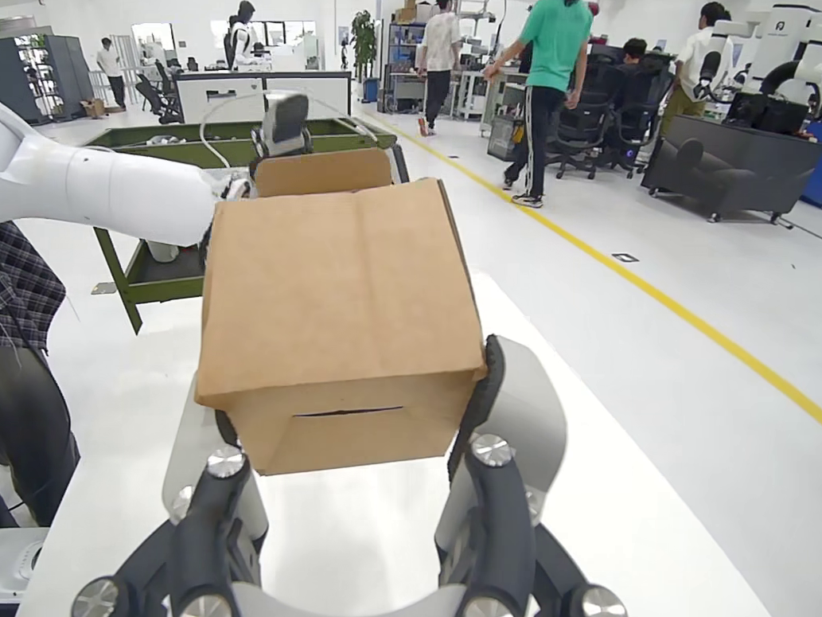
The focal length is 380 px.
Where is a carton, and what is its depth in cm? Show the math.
Pixel: (336, 295)
Endpoints: (201, 345), (477, 312)
Size in the image = √((477 − 201)² + (345 − 312)²) = 278 px
Real size ≈ 7.1 cm
Depth = focal length × real size ÷ size in the image = 380 × 7.1 ÷ 278 = 9.7 cm
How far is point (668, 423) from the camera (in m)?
1.40
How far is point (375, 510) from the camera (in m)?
0.35
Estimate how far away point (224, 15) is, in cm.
534.5
